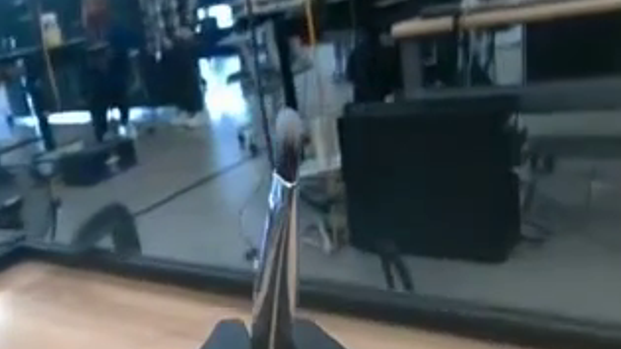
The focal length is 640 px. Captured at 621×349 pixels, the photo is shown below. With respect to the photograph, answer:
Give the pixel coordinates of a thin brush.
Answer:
[269, 257]

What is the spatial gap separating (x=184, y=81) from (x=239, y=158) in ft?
2.663

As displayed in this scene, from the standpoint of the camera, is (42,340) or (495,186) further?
(495,186)

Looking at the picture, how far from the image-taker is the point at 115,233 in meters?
0.666

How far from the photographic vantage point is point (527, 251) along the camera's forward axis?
2.326 meters

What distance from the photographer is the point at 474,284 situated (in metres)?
2.147

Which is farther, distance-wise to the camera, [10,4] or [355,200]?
[10,4]

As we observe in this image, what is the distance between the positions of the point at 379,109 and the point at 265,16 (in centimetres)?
94.2

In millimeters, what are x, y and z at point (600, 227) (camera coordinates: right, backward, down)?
(1006, -2452, 197)

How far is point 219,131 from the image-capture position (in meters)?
4.601

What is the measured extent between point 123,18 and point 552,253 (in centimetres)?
320.2

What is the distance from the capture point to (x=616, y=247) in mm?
2282

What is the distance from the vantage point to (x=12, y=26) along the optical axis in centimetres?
433.1

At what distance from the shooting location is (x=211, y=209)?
312.2 centimetres

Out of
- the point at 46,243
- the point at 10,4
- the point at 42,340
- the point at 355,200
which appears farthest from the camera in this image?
the point at 10,4

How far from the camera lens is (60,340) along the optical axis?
481mm

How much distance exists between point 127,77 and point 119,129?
1.297 feet

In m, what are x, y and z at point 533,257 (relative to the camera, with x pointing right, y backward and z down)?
(0.735, -2.289, 0.285)
